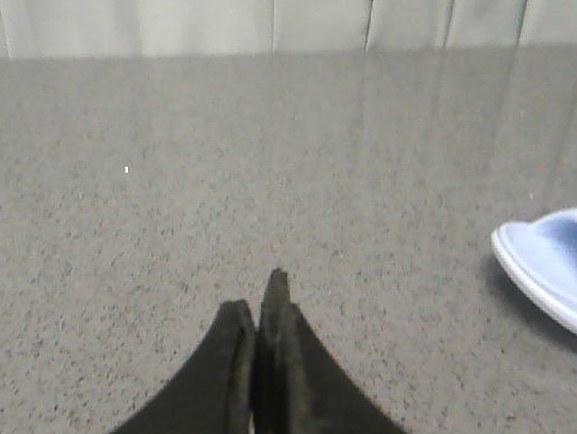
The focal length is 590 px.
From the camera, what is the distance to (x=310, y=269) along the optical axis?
14.94 inches

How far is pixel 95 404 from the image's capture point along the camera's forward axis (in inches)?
11.34

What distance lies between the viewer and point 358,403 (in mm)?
83

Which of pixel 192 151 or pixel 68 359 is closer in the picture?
pixel 68 359

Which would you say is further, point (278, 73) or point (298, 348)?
point (278, 73)

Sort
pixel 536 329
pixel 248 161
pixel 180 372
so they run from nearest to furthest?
pixel 180 372, pixel 536 329, pixel 248 161

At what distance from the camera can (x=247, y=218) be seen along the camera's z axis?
42.9cm

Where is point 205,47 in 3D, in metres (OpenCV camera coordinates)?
(-0.103, -0.209, 0.721)

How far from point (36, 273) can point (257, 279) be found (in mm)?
141

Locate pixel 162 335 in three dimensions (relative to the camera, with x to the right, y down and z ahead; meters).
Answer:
(-0.071, 0.066, 0.328)

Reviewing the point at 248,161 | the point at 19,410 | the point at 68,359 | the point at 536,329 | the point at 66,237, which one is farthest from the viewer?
the point at 248,161

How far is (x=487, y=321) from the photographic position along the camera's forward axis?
13.51 inches

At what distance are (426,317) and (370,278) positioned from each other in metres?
0.044

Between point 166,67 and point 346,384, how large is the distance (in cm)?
64.8

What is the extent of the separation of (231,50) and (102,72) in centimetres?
15.9

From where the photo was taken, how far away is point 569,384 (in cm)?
30.7

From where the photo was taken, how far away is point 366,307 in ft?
1.149

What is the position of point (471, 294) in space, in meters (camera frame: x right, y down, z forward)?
(0.110, 0.047, 0.363)

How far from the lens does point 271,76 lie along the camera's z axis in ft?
2.185

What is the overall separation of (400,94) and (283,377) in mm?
568

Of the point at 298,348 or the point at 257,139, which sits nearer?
the point at 298,348

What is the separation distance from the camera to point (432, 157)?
51.1cm

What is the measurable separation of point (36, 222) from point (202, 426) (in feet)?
1.272
